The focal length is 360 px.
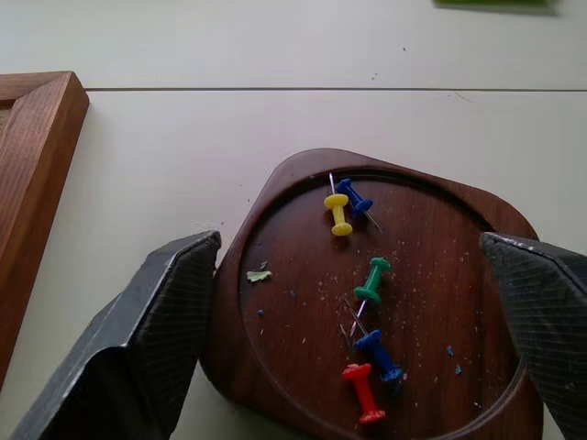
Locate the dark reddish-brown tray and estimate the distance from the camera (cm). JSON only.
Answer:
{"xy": [432, 238], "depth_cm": 11.8}

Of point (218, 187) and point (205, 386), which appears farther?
point (218, 187)

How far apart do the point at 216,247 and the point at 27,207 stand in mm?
63

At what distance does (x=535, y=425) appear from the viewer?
0.277ft

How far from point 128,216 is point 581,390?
12.5cm

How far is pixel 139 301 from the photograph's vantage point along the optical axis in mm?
65

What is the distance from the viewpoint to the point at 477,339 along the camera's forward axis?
0.10m

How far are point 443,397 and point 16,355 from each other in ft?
0.37

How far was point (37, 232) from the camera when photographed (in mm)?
114

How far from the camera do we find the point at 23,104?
0.443 ft

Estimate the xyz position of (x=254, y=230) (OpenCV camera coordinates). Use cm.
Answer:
(-1.1, 0.3, 11.6)

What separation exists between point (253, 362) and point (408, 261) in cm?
5.7

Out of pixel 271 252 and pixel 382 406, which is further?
pixel 271 252

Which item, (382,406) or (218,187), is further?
(218,187)

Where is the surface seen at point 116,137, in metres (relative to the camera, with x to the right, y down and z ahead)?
(-0.067, -0.033, 0.141)

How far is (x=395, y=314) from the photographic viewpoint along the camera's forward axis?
0.11m

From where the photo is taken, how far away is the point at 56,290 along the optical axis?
0.10 m

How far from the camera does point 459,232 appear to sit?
0.389ft
